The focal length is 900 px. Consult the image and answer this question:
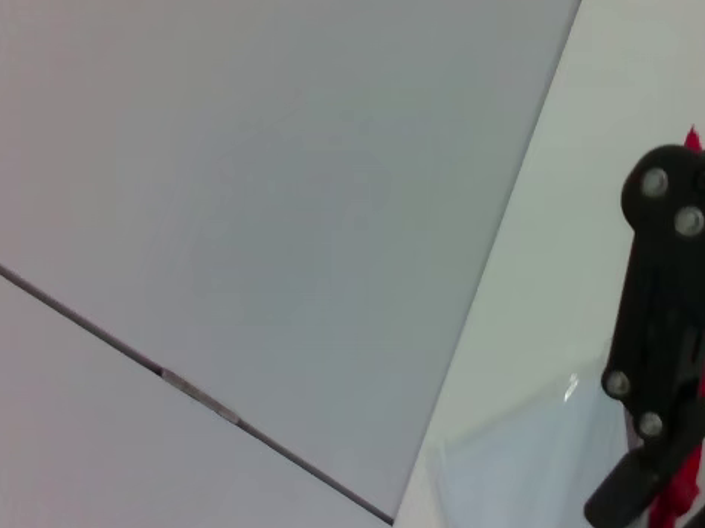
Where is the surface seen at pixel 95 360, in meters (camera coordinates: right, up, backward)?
(-0.102, -0.038, -0.367)

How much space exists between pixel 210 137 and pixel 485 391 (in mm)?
198

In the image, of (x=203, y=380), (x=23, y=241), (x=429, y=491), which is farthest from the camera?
(x=429, y=491)

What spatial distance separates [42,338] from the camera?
0.35m

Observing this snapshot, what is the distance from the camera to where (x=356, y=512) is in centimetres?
45.8

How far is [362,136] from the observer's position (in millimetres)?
473

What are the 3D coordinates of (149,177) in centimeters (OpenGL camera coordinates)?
(-8.5, 3.6, -38.6)

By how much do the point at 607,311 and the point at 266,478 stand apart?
0.618 ft

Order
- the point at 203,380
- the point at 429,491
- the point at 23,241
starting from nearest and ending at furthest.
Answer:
the point at 23,241 → the point at 203,380 → the point at 429,491

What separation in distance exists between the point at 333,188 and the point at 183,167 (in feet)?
0.29

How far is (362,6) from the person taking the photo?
478mm

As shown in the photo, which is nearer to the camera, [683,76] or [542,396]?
[542,396]

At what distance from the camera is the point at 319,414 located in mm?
444

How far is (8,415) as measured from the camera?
34.2 cm

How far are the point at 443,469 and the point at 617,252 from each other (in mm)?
146

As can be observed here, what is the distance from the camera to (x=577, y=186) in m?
0.53

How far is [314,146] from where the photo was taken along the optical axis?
1.476ft

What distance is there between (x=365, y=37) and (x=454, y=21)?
7.9 cm

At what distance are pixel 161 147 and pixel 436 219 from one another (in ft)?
0.59

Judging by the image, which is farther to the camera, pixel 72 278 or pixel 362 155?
pixel 362 155

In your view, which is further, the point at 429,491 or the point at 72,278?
the point at 429,491

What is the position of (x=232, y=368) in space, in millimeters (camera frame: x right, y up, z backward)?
(-54, -47, -411)

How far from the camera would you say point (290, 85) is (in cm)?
44.2
